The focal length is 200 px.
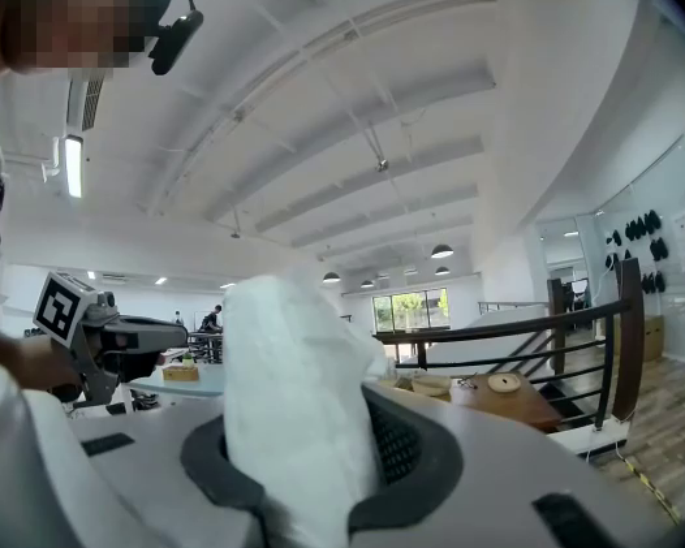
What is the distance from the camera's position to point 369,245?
6466mm

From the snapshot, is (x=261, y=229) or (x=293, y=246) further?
(x=293, y=246)

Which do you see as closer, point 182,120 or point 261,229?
point 182,120

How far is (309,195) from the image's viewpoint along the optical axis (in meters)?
4.255

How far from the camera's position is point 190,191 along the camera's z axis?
2.965 metres

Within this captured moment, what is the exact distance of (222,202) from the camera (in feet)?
11.649

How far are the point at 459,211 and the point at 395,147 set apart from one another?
10.345 ft

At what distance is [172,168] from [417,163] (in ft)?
13.225

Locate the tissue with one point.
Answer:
(289,372)

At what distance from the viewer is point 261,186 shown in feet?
10.233

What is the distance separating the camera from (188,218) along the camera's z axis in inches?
142.44

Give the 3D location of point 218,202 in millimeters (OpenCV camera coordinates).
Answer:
(-2568, -1531, 3550)

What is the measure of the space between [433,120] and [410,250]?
14.888 feet

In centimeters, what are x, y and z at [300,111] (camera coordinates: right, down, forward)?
(-49.5, -206.3, 206.5)

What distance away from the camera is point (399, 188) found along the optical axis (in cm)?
414.0

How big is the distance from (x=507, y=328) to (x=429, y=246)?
5.948 metres

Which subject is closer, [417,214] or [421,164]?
[421,164]

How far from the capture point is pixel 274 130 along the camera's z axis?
226.9cm
